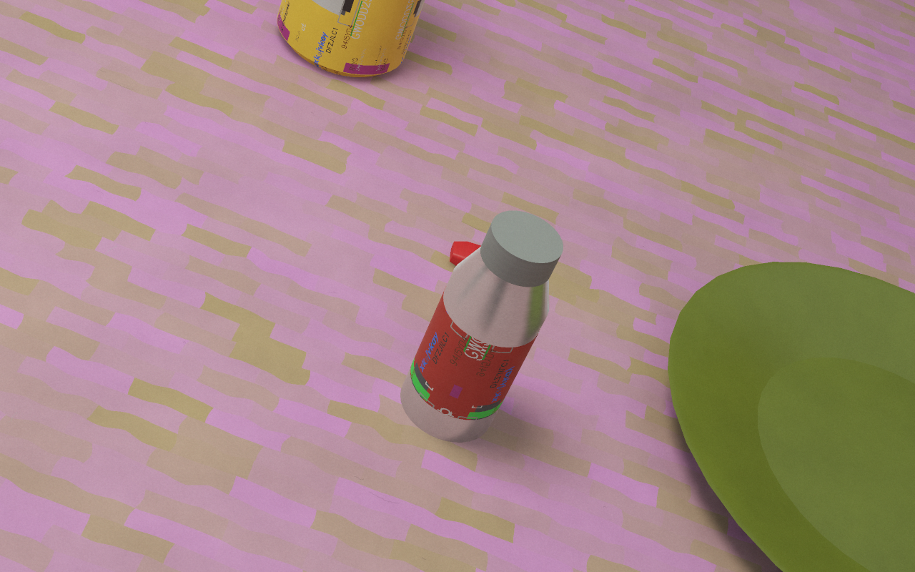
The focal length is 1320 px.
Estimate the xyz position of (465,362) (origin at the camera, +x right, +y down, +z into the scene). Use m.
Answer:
(0.003, 0.031, 0.534)

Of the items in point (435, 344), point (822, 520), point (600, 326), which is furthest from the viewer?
point (600, 326)

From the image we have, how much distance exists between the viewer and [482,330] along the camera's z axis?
52.2 cm

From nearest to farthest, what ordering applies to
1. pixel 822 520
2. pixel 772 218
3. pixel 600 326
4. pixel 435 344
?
pixel 435 344, pixel 822 520, pixel 600 326, pixel 772 218

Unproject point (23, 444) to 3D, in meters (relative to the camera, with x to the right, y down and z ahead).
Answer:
(-0.162, 0.059, 0.493)

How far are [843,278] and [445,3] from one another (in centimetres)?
30.1

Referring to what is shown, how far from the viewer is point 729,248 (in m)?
0.740

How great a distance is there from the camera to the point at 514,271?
0.509 meters

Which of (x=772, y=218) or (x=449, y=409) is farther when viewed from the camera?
(x=772, y=218)

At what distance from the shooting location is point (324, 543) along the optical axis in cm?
50.5

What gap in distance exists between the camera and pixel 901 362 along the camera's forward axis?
2.308 feet

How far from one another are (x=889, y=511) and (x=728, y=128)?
30.2cm

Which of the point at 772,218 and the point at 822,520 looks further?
the point at 772,218

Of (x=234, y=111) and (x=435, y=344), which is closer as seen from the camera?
(x=435, y=344)

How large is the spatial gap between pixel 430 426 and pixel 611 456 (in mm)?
87

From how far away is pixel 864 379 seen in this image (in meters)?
0.686

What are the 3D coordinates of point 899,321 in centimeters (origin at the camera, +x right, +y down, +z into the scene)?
(23.9, 1.9, 71.7)

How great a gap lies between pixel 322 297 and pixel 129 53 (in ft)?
0.615

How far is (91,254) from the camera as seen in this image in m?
0.576

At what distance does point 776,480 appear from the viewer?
1.994ft

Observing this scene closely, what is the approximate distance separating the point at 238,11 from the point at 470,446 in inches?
12.54

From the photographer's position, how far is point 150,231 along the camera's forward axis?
598 mm

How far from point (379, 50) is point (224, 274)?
19.3 centimetres
